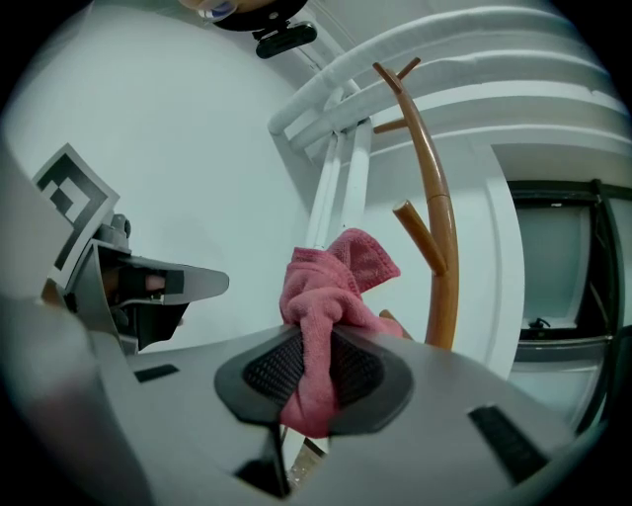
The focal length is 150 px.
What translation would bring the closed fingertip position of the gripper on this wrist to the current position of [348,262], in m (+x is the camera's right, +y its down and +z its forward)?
(0.030, -0.045, 0.003)

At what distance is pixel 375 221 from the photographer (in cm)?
67.9

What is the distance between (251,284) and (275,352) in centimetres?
73.3

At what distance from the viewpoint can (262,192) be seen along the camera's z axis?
759 mm

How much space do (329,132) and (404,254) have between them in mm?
767

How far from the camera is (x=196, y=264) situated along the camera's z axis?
0.535 meters

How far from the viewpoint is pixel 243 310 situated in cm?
67.7

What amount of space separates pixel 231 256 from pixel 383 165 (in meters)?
0.923

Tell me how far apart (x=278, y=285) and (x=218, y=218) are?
0.474 meters

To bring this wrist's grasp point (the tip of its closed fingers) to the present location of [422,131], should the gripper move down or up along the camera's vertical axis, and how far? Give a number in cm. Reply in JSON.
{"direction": "up", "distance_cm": 24.4}

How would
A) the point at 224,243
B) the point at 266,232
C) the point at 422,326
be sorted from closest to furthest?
the point at 422,326, the point at 224,243, the point at 266,232

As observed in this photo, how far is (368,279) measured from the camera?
10.8cm

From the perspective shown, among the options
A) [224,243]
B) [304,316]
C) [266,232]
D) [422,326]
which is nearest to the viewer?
[304,316]

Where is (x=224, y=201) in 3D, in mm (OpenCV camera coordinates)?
(-435, -239, 620)

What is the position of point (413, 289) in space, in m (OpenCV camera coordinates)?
(0.357, 0.138, 0.487)

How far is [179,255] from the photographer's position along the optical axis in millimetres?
486

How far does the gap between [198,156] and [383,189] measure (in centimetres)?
90.8

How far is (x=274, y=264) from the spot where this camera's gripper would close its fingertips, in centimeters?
75.0

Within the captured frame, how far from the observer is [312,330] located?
87 millimetres

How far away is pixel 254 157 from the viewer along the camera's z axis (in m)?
0.710

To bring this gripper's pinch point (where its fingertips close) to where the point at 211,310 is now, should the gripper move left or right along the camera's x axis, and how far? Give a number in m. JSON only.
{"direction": "left", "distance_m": 0.465}

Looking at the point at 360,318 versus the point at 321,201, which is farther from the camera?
the point at 321,201

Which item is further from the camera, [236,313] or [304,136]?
[304,136]

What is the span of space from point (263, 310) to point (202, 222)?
1.748 feet

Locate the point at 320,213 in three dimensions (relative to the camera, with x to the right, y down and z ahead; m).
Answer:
(0.016, -0.162, 0.626)

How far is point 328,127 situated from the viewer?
0.683 metres
